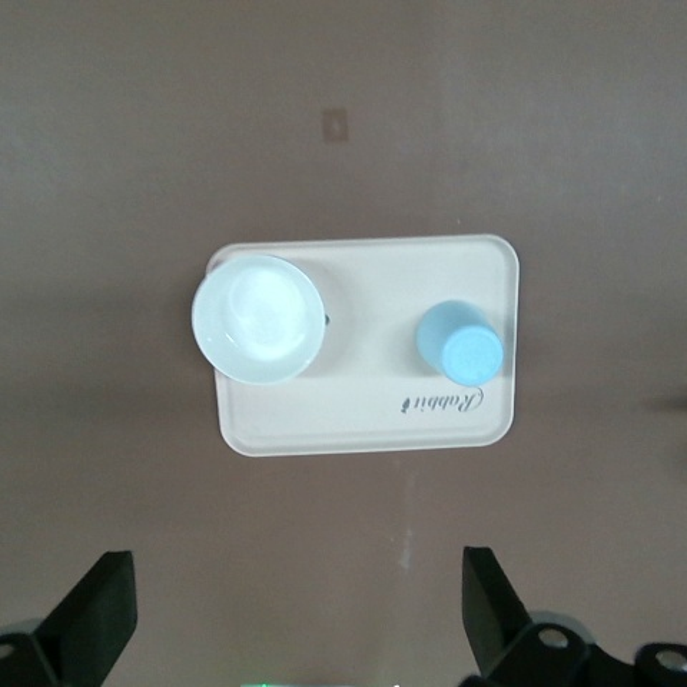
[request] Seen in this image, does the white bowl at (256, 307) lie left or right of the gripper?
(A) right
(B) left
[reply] B
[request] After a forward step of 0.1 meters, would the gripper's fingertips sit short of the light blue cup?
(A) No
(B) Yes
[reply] B
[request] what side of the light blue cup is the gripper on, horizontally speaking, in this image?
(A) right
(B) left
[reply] B
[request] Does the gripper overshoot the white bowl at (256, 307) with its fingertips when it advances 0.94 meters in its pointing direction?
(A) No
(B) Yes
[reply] B
